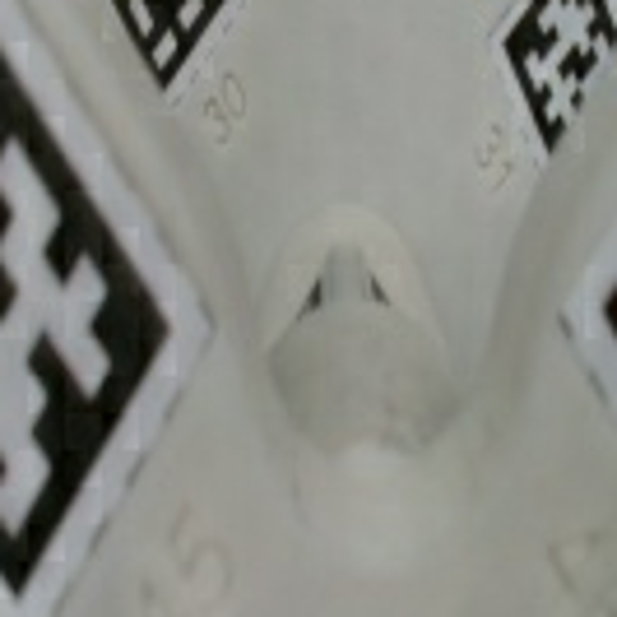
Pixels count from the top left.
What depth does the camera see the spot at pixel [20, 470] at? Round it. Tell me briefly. Roughly 5 cm.
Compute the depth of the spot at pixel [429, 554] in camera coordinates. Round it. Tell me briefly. Around 5 cm.
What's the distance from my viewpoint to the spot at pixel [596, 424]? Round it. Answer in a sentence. The spot at pixel [596, 424] sits about 5 cm away.
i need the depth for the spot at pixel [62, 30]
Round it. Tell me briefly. Estimated at 5 cm.
